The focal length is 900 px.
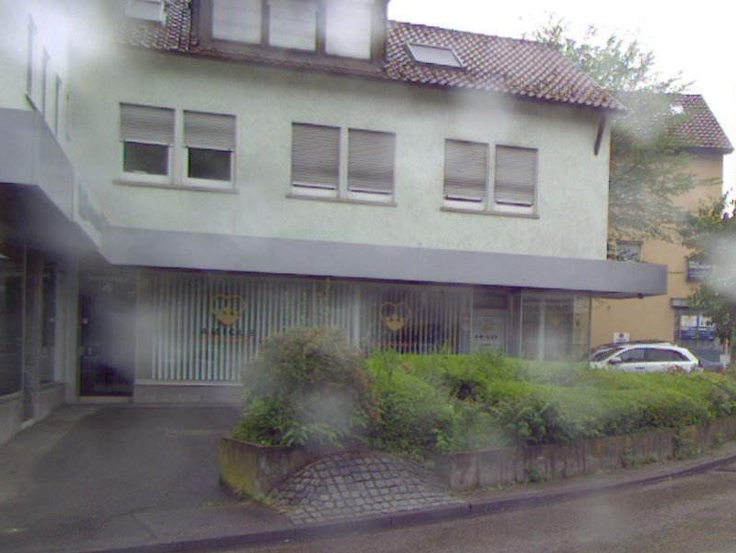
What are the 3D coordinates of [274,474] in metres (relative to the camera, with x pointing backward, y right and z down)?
(-9.36, -0.93, 1.95)

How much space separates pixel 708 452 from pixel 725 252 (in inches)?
259

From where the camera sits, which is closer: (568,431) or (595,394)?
(568,431)

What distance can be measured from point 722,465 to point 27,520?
11.3 metres

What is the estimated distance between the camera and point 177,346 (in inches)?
746

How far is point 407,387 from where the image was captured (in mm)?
10526

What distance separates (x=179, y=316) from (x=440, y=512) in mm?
10688

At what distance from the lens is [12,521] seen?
830 centimetres

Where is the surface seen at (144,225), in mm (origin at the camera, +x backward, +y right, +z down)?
(-17933, -4066, -864)

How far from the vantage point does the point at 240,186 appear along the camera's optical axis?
1913 cm

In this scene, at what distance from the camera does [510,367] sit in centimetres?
1347

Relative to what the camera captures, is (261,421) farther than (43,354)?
No

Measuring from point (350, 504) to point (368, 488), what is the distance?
33cm

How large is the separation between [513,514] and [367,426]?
213 centimetres

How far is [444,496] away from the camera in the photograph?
9640mm

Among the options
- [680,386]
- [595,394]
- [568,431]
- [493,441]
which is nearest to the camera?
[493,441]

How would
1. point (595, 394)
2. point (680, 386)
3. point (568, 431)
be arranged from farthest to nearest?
point (680, 386) → point (595, 394) → point (568, 431)

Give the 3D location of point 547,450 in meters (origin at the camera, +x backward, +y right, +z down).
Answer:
(-11.02, 2.25, 2.10)

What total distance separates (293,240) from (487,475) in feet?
29.8

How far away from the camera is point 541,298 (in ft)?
75.6

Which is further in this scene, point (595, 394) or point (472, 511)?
point (595, 394)

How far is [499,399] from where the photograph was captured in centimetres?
1082

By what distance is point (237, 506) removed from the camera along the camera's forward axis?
912cm
